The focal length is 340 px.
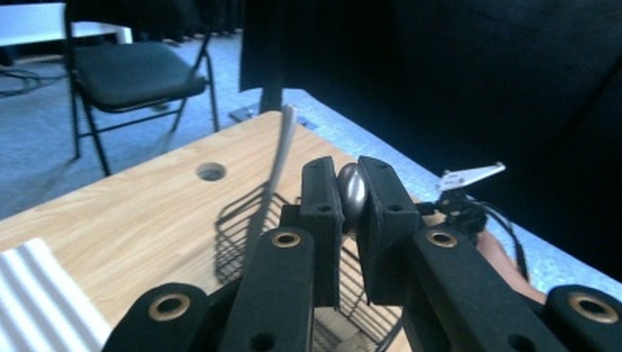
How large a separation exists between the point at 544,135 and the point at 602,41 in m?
0.307

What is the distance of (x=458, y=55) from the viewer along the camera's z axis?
1222mm

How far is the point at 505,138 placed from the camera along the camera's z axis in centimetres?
122.1

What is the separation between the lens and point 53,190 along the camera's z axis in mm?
1235

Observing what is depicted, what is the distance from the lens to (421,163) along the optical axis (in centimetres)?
151.6

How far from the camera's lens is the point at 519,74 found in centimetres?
111.7

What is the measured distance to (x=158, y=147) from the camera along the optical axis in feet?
4.864

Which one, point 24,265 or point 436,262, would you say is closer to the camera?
point 436,262

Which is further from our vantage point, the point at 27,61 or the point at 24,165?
the point at 27,61

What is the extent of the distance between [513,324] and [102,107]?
45.77 inches

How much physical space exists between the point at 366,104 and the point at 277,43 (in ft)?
1.608

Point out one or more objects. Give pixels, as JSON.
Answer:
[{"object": "basket", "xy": [243, 235]}]

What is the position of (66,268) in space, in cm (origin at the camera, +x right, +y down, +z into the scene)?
(-29.9, 11.3, 41.3)

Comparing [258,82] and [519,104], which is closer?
[519,104]

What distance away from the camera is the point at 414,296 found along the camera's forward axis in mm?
73

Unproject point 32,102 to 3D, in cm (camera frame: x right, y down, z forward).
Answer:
(-130.8, -34.4, 158.3)

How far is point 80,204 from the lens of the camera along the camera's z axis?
486mm

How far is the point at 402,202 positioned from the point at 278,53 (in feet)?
5.203
